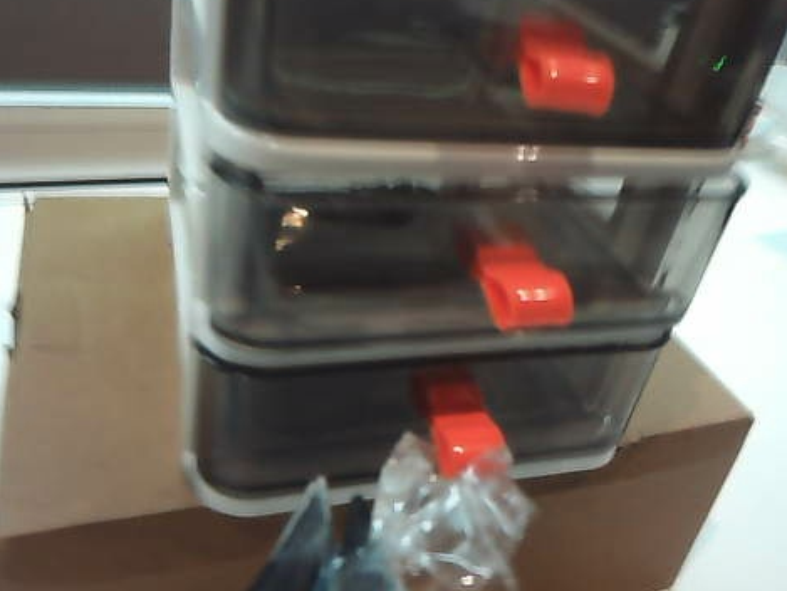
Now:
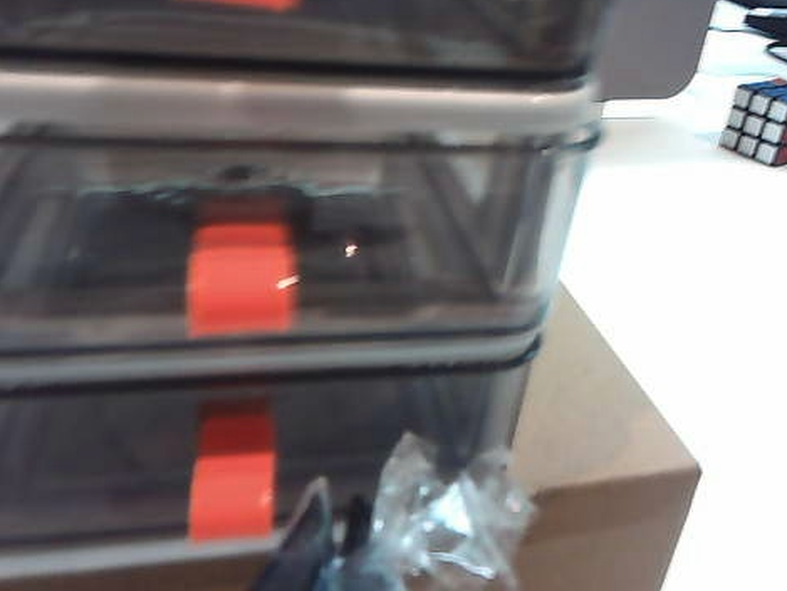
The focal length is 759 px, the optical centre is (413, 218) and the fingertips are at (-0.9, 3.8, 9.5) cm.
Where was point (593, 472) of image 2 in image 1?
[675, 423]
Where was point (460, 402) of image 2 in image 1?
[587, 374]
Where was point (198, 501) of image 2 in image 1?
[437, 447]
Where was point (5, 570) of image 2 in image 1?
[272, 507]
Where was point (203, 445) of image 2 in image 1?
[434, 406]
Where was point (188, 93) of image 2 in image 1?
[497, 160]
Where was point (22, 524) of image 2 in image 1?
[288, 471]
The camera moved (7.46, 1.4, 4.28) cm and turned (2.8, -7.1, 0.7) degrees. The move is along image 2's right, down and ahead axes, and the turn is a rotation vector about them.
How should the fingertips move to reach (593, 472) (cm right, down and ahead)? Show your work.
Same point in image 1: (675, 423)
Lens distortion: small
Without the rotation = (675, 423) rotated by (-2.8, 7.1, -0.7) degrees = (793, 472)
Parallax in x = 793 − 593 = 200 px
Pixels from centre = 793 − 413 = 380 px
Depth = (focal length × move right − pixels from centre × move ahead) / parallax = (759 × 7.46 − 380 × 4.28) / 200 = (5662.14 − 1626.4) / 200 = 4035.74 / 200 = 20.2 cm
Right of the camera = (x − centre x) × depth / focal length = (593 − 413) × 20.2 / 759 = 4.8 cm
Down from the camera = (y − centre y) × depth / focal length = (472 − 218) × 20.2 / 759 = 6.8 cm
From the fingertips = (right, down, depth) − fingertips = (4.8, 6.8, 20.2) − (-0.9, 3.8, 9.5) = (5.7, 3.0, 10.7) cm
Between the fingers? no
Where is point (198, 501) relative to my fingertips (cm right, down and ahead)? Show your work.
Same point in image 1: (437, 447)
Lens distortion: small
Without the rotation = (437, 447) rotated by (-2.8, 7.1, -0.7) degrees = (536, 490)
Parallax in x = 536 − 198 = 338 px
Pixels from centre = 536 − 413 = 123 px
Depth = (focal length × move right − pixels from centre × move ahead) / parallax = (759 × 7.46 − 123 × 4.28) / 338 = (5662.14 − 526.44) / 338 = 5135.7 / 338 = 15.2 cm
Right of the camera = (x − centre x) × depth / focal length = (198 − 413) × 15.2 / 759 = -4.3 cm
Down from the camera = (y − centre y) × depth / focal length = (501 − 218) × 15.2 / 759 = 5.7 cm
From the fingertips = (right, down, depth) − fingertips = (-4.3, 5.7, 15.2) − (-0.9, 3.8, 9.5) = (-3.4, 1.9, 5.7) cm
Between the fingers? no
